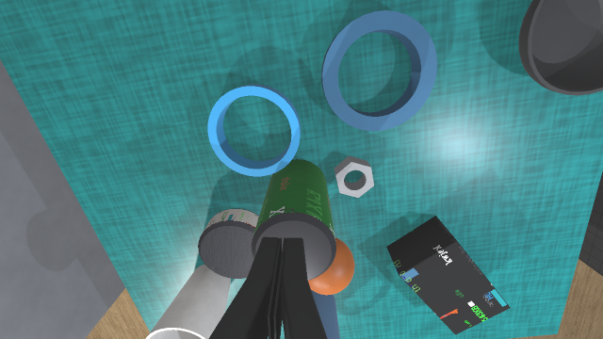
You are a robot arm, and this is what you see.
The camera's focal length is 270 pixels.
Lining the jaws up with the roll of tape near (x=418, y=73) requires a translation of 0.114 metres to the right and 0.071 metres up.
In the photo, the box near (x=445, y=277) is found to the right of the gripper.
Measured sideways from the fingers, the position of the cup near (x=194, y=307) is 0.111 metres to the left.
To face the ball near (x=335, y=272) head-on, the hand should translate 0.043 metres to the right and 0.126 metres down.
